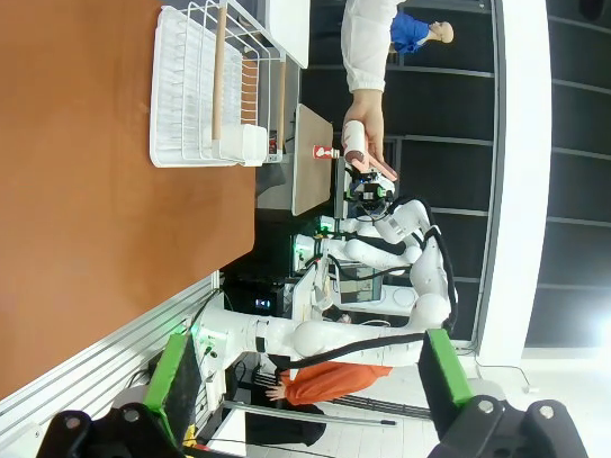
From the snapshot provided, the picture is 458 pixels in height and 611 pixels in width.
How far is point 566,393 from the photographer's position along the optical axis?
3250 millimetres

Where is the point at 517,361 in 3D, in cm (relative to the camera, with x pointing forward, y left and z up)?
(399.9, -237.6, -149.3)

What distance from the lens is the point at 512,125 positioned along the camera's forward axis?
354.1 cm

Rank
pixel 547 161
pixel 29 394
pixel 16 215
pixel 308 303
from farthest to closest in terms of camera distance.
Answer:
pixel 547 161 → pixel 308 303 → pixel 29 394 → pixel 16 215

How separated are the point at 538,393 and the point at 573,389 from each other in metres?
0.41

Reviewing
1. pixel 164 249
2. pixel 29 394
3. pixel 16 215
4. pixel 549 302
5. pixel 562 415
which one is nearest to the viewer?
pixel 562 415

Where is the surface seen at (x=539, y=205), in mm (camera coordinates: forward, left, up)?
(3639, -2353, 236)

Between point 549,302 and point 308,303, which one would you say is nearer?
point 308,303

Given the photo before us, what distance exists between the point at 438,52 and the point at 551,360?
11.785 feet

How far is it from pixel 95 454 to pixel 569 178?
454.0 centimetres

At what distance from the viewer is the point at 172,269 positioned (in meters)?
0.79

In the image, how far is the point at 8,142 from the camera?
0.36 metres

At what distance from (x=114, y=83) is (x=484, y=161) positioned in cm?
393.8

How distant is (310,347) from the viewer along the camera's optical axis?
1045 mm

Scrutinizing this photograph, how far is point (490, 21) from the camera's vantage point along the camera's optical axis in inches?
138.90

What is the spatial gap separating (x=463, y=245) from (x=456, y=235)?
13.4cm

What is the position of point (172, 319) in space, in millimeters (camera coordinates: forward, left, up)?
(962, 330, -224)

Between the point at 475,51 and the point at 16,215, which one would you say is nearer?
the point at 16,215

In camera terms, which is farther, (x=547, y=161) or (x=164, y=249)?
(x=547, y=161)

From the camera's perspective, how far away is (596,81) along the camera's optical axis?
331.4cm

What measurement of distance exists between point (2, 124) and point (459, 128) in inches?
159.65

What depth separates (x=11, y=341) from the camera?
0.38 meters

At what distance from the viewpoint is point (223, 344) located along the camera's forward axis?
1084mm
